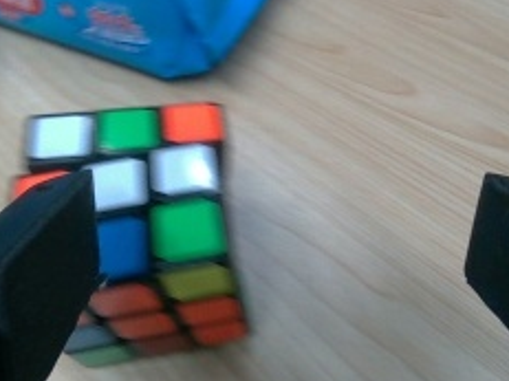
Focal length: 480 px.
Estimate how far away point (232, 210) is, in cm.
18.8
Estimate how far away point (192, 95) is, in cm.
22.5
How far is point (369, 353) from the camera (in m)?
0.155
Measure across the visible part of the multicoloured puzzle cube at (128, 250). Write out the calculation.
Real span ≈ 7.6 cm
Edge pixels: (113, 112), (140, 355)
Apparent span = sqrt((140 - 113)^2 + (355 - 112)^2) = 244 px
